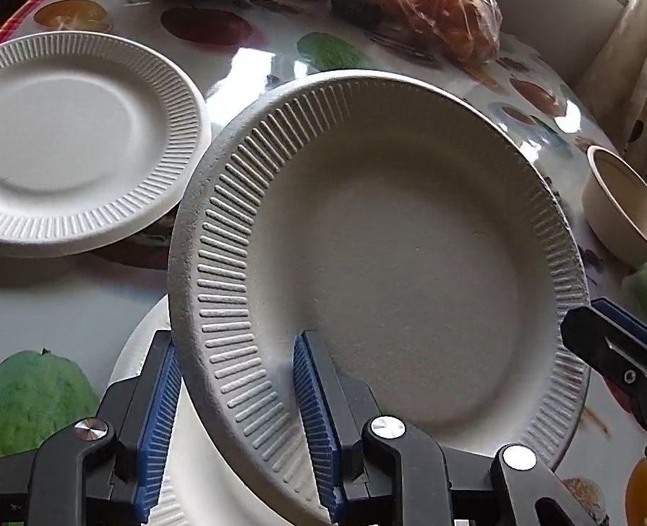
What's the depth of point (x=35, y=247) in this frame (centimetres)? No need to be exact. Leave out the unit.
16

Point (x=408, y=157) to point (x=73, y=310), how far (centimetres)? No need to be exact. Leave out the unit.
15

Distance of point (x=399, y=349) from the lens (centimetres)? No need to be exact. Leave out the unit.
15

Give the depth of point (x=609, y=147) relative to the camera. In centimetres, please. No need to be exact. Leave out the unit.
52

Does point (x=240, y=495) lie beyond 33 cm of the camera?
no

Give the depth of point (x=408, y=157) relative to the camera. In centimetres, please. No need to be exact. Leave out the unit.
18

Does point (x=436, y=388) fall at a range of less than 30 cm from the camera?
yes

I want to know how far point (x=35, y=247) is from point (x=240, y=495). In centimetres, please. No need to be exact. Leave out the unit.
13

